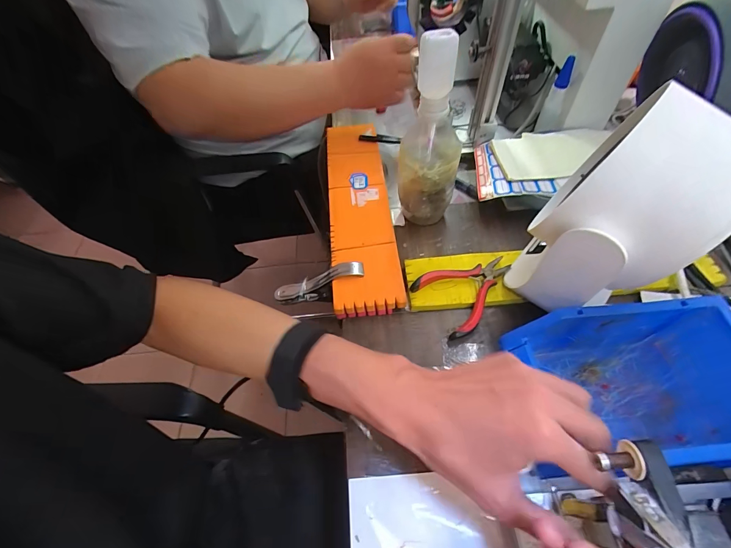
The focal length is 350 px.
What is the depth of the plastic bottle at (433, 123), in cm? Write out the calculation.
Edges: (451, 28), (415, 223)
Real size across the view: about 23.7 cm
Size in the image = sqrt((451 - 415)^2 + (223 - 28)^2) = 198 px
Depth = focal length * real size / size in the image = 350 * 23.7 / 198 = 41.9 cm
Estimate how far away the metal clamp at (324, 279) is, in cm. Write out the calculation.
Edges: (277, 300), (363, 267)
Real size across the view: about 11.4 cm
Size in the image = sqrt((363 - 277)^2 + (300 - 267)^2) = 92 px
Depth = focal length * real size / size in the image = 350 * 11.4 / 92 = 43.4 cm
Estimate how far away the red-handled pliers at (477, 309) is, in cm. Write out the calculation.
Edges: (409, 290), (510, 265)
Real size across the view: about 11.7 cm
Size in the image = sqrt((510 - 409)^2 + (290 - 265)^2) = 104 px
Depth = focal length * real size / size in the image = 350 * 11.7 / 104 = 39.4 cm
